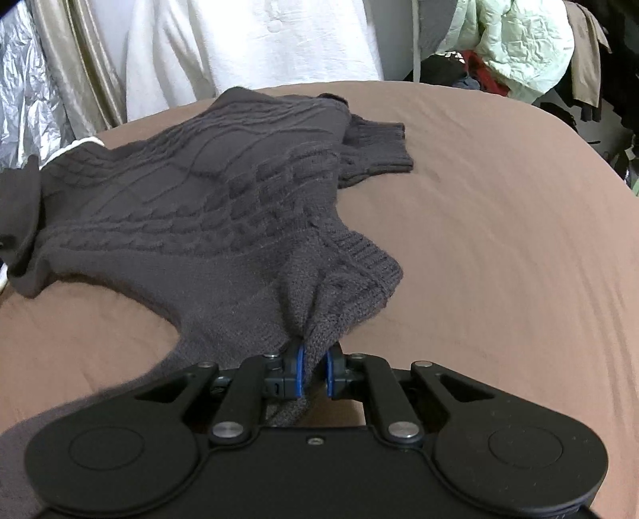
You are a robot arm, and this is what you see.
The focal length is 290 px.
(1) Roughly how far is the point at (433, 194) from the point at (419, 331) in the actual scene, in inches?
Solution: 5.1 inches
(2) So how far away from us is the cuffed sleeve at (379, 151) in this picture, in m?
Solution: 0.263 metres
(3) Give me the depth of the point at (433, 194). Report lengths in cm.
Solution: 23.0 centimetres
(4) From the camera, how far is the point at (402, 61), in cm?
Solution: 82.7 centimetres
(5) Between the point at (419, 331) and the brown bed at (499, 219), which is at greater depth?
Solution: the brown bed at (499, 219)
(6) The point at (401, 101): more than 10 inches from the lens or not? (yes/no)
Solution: yes
